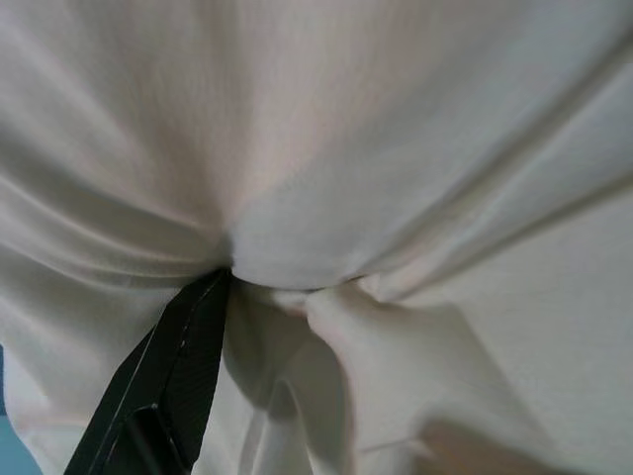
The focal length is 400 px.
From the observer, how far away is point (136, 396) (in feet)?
0.269

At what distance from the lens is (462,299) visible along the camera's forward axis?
0.257ft

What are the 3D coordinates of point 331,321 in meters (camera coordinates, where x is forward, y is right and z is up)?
(0.092, 0.003, -0.020)

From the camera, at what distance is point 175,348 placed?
0.258 ft

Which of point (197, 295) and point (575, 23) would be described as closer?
point (575, 23)

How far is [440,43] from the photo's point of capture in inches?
2.45

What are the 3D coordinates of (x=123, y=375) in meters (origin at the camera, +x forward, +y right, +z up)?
(0.090, -0.044, -0.032)

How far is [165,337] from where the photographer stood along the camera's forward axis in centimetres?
9.5

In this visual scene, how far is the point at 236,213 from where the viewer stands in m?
0.079

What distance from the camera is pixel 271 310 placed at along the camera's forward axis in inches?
3.64

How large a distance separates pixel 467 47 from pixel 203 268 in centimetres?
6.7

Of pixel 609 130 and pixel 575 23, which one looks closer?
pixel 575 23

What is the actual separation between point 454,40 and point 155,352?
3.49 inches

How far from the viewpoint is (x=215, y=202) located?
7.7 centimetres

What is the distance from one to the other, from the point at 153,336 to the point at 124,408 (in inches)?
0.96

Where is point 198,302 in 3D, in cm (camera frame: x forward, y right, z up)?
(8.7, -2.6, -1.5)

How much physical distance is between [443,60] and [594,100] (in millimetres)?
32

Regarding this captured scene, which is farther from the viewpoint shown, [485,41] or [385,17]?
[385,17]

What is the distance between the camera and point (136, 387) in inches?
3.36

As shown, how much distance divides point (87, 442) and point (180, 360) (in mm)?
19
